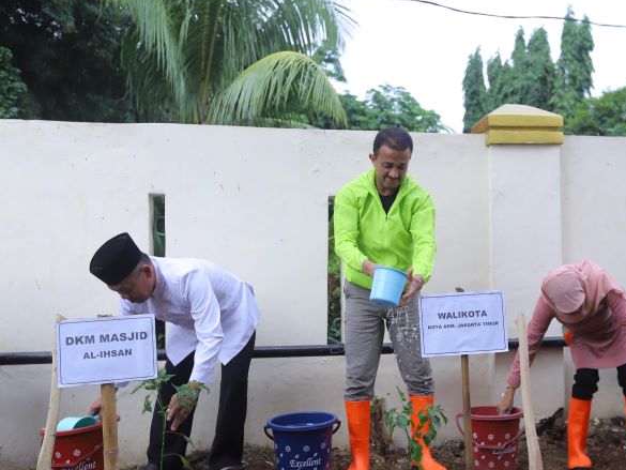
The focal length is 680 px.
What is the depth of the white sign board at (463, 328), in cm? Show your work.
Edges: (419, 324), (505, 324)
Physical size: about 37.1 cm
Apparent size = 505 - 419 = 86 px
Distance from the camera = focal length * physical size / apparent size = 680 * 37.1 / 86 = 293.3 cm
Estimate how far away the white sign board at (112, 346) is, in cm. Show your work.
Edges: (56, 351), (156, 351)
Physical size: about 38.1 cm
Apparent size = 156 - 56 = 100 px
Distance from the camera = focal length * physical size / apparent size = 680 * 38.1 / 100 = 259.1 cm
